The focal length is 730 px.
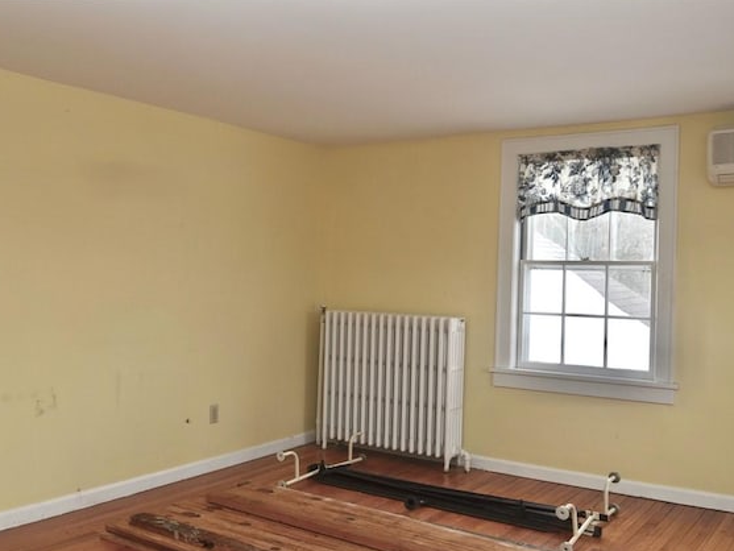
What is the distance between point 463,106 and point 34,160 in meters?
2.36

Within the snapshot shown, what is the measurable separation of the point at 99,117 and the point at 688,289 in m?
3.53

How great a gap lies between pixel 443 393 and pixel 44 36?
322 centimetres

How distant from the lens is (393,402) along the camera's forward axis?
5.13 metres

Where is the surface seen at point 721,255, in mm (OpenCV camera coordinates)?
(2042, -118, 4258)

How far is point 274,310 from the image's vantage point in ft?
17.4

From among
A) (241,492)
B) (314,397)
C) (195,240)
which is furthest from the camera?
(314,397)

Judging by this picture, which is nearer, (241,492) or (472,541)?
(472,541)

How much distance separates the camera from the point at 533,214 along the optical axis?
15.9ft

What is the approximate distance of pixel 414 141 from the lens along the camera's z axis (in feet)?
17.4

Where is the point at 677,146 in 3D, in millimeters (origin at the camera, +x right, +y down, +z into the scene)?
(1845, -763, 4378)

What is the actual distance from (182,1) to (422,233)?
115 inches

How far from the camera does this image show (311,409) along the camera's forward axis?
565 cm

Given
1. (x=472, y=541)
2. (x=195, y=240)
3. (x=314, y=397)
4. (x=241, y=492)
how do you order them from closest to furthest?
(x=472, y=541) → (x=241, y=492) → (x=195, y=240) → (x=314, y=397)

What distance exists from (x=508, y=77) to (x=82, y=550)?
3025mm

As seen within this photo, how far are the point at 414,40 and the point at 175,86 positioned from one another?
146 cm

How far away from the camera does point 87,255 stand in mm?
3974

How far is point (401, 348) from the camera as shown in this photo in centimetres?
511

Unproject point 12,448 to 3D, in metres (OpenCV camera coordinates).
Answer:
(-1.79, 0.88, 3.64)

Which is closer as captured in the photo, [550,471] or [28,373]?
[28,373]

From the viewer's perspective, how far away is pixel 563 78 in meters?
3.60

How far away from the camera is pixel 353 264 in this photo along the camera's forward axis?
560 centimetres
